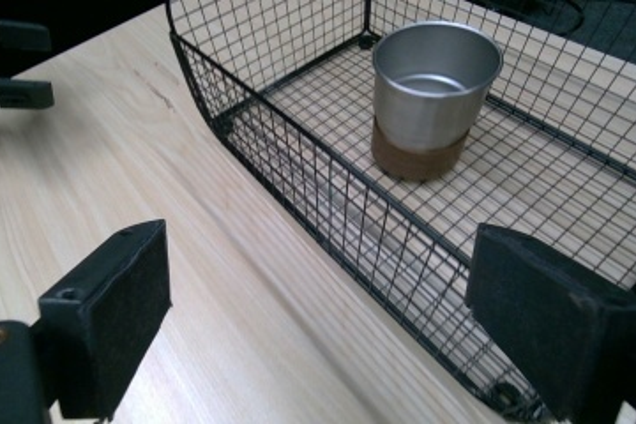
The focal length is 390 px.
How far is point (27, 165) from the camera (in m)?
0.371
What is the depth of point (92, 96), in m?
0.424
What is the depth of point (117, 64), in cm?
45.4
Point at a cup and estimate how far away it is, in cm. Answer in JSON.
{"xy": [435, 57], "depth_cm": 28.2}
